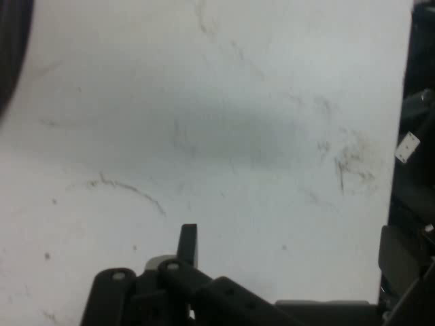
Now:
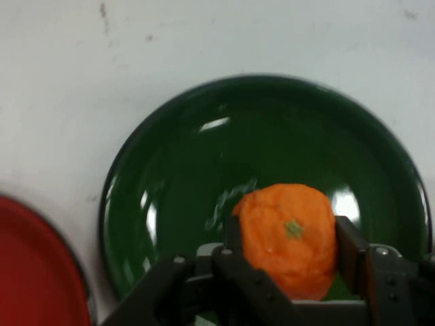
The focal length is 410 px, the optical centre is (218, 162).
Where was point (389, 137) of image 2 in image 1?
out of view
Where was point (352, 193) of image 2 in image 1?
out of view
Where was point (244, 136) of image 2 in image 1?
out of view
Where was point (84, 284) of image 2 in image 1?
out of view
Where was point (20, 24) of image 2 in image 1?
out of view
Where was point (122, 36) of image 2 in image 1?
out of view
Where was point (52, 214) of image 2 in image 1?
out of view
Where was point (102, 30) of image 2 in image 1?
out of view
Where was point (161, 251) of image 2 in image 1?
out of view
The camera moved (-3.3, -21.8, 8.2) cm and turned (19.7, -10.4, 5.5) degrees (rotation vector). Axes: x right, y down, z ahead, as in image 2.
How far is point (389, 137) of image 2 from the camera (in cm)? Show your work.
Same point in image 1: out of view, so can't triangulate
Estimated depth ≈ 29.2 cm
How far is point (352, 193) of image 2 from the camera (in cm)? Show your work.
Same point in image 1: out of view, so can't triangulate
Estimated depth ≈ 30.6 cm
